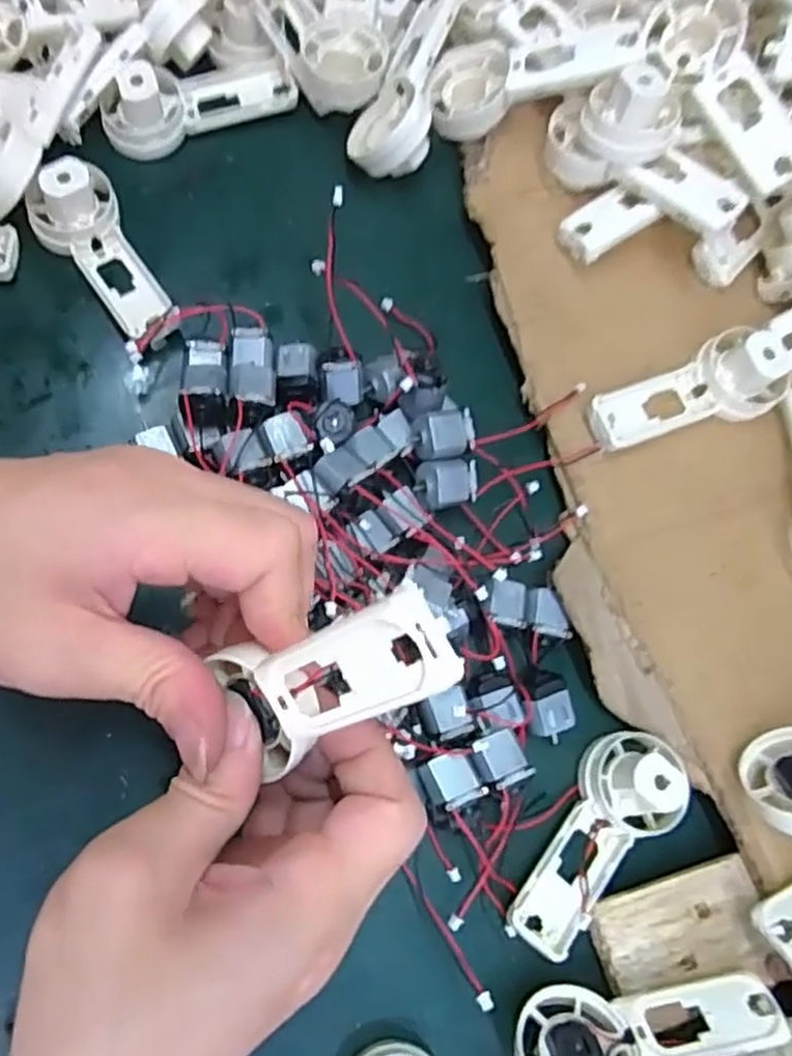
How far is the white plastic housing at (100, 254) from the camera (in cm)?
32.7
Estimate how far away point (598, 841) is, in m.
0.28
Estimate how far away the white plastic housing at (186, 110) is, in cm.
35.2
